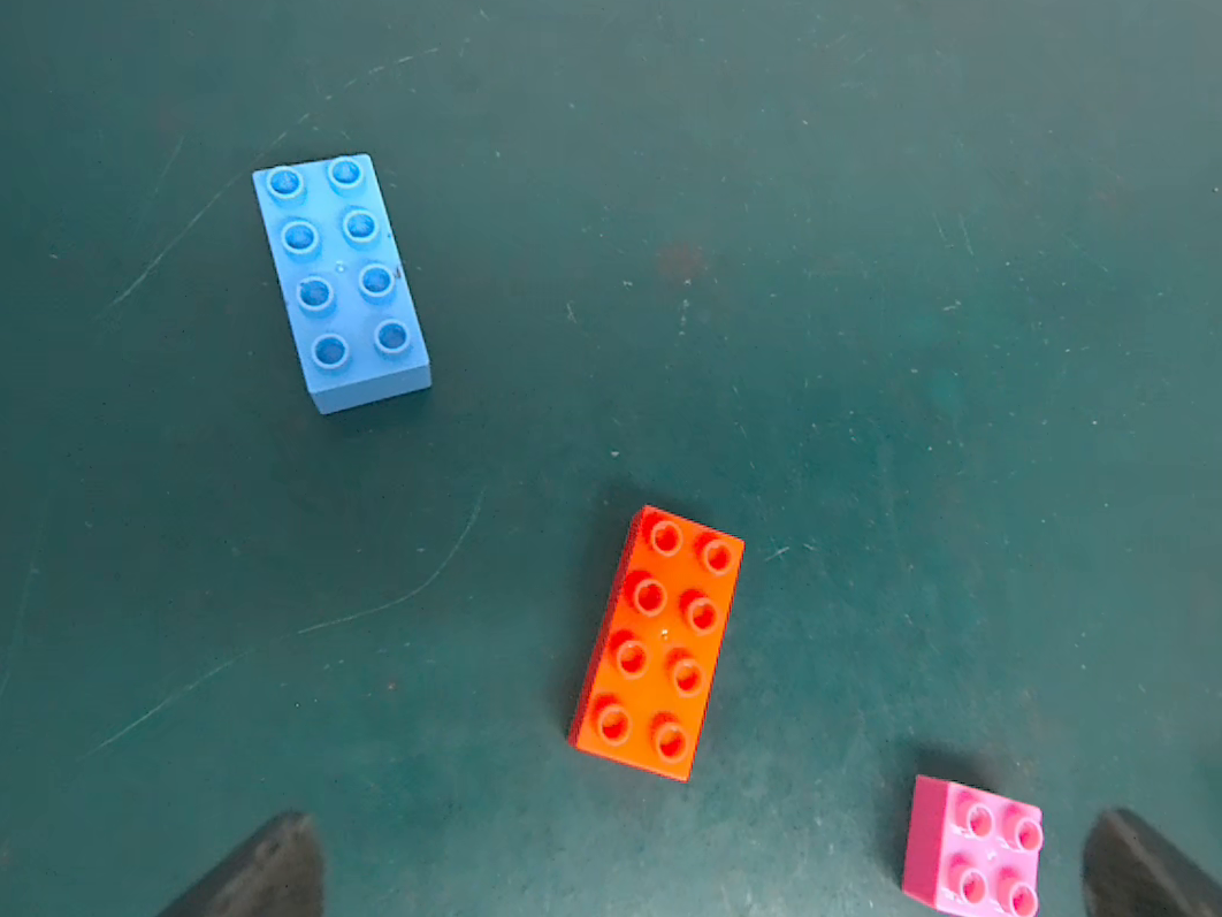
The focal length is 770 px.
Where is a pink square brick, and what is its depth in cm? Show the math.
Pixel: (976, 833)
Edge pixels: (910, 838), (1037, 870)
Size in the image = sqrt((1037 - 910)^2 + (870 - 838)^2) = 131 px
Physical size ≈ 3.6 cm
Distance from the camera = focal length * physical size / size in the image = 770 * 3.6 / 131 = 21.2 cm
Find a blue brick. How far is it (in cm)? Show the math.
Pixel: (346, 296)
Edge pixels: (311, 162), (374, 401)
Size in the image = sqrt((374 - 311)^2 + (401 - 162)^2) = 247 px
Physical size ≈ 6.7 cm
Distance from the camera = focal length * physical size / size in the image = 770 * 6.7 / 247 = 20.9 cm
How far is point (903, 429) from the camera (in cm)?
27.0
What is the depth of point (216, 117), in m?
0.23
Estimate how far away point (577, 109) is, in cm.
26.9
